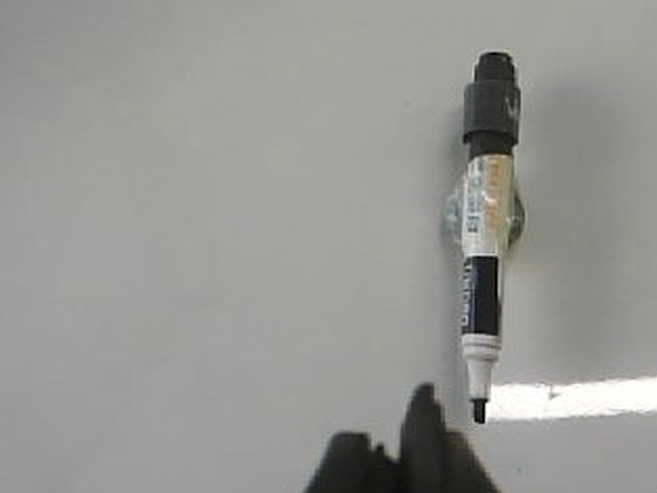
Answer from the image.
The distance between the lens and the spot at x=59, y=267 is 398 mm.
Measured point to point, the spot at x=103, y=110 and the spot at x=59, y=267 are 64 mm apart.
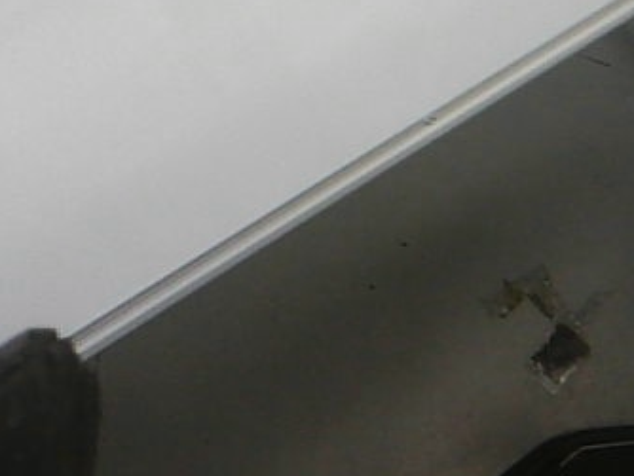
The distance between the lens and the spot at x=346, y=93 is 432 mm.
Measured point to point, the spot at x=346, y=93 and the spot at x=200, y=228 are 92 mm apart.
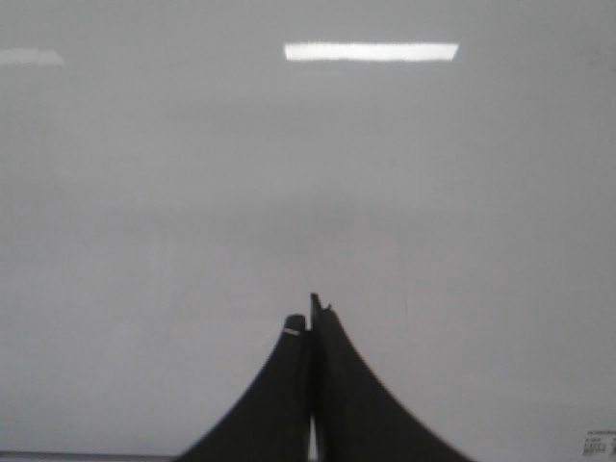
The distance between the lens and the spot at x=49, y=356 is 390 mm.
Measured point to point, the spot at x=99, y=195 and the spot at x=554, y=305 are 346 mm apart.
